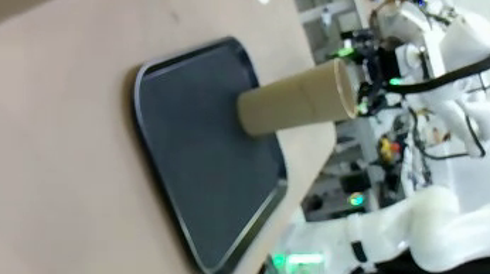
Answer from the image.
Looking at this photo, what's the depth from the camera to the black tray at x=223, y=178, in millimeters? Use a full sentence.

The black tray at x=223, y=178 has a depth from the camera of 668 millimeters.

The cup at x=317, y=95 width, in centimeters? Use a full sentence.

The true width of the cup at x=317, y=95 is 6.7 centimeters.

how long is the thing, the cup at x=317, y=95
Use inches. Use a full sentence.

The longest measurement of the cup at x=317, y=95 is around 6.6 inches.

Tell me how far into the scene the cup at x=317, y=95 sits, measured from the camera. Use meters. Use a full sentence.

The cup at x=317, y=95 lies at roughly 0.684 meters from the camera.

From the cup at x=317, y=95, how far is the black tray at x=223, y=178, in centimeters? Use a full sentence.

The distance from the cup at x=317, y=95 to the black tray at x=223, y=178 is 16.9 centimeters.

